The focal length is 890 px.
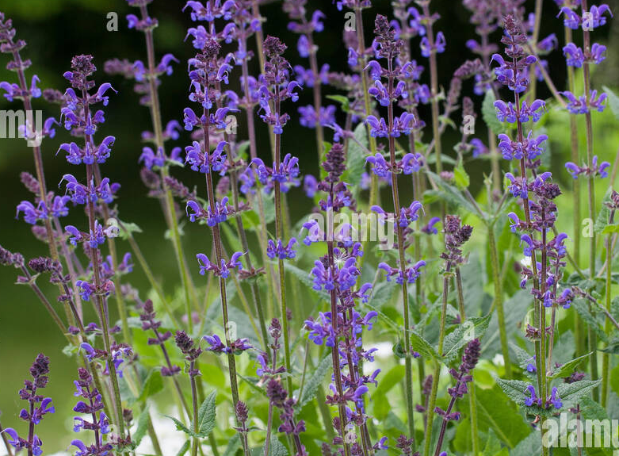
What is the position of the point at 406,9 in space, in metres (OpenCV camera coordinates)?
(0.30, -0.67, 2.77)

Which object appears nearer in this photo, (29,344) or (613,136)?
(613,136)

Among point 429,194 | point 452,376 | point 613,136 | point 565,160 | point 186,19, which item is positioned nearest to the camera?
point 452,376

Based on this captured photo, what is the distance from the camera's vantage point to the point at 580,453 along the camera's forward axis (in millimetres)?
1994

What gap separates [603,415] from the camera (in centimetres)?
210

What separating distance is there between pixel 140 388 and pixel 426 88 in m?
1.21

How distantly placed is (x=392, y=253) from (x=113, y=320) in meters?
1.04

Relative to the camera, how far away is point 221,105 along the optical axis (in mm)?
2258

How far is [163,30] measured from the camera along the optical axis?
13524mm

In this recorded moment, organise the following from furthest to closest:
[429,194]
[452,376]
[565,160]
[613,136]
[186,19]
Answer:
[186,19], [565,160], [613,136], [429,194], [452,376]

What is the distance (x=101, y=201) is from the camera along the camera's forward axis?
2.16 metres

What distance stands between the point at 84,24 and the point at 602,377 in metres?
14.2

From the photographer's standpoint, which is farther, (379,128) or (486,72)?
(486,72)

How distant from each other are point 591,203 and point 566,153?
5657 mm

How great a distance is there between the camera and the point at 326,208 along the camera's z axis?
5.93 ft

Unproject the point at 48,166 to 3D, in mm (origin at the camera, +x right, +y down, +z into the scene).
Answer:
(-3924, -925, 13734)

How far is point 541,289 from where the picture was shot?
181cm

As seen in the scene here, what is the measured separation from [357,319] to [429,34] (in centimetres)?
109

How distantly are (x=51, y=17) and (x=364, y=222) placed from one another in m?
13.7

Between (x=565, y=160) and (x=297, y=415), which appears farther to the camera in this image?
(x=565, y=160)

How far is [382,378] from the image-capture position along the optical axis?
2.82 meters

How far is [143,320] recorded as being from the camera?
7.49 feet

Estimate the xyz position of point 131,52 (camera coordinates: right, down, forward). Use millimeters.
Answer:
(-3006, -2955, 15421)
